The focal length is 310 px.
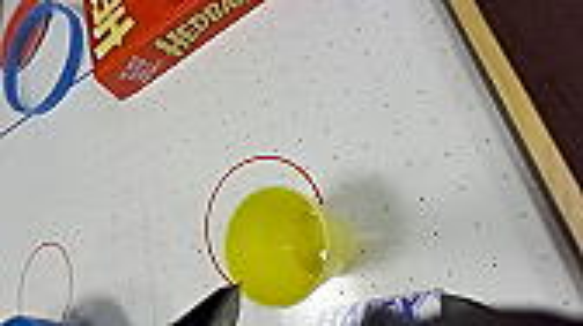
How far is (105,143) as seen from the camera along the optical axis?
16.24 inches

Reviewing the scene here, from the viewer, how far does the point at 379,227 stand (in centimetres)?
23.2

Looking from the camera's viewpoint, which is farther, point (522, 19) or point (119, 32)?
point (522, 19)

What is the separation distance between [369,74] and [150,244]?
281mm

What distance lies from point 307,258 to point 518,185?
0.16m

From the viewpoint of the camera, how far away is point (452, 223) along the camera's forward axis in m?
0.21

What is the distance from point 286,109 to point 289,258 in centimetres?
13.3

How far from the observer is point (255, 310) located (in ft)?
0.88

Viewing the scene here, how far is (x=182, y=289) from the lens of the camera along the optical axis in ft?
1.01

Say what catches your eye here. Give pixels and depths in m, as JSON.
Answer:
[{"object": "yellow bowl", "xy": [282, 247], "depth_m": 0.253}]

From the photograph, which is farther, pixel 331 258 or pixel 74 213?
pixel 74 213

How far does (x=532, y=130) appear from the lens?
18.6cm

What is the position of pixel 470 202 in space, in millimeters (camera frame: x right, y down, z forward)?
(119, 27, 208)

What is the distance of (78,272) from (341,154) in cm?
35.7

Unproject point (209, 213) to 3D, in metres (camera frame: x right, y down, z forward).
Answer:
(-0.079, 0.050, 0.309)

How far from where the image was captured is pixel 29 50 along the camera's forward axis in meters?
0.58

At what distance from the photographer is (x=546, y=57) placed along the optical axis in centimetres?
85.5

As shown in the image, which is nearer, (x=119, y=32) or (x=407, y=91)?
(x=407, y=91)
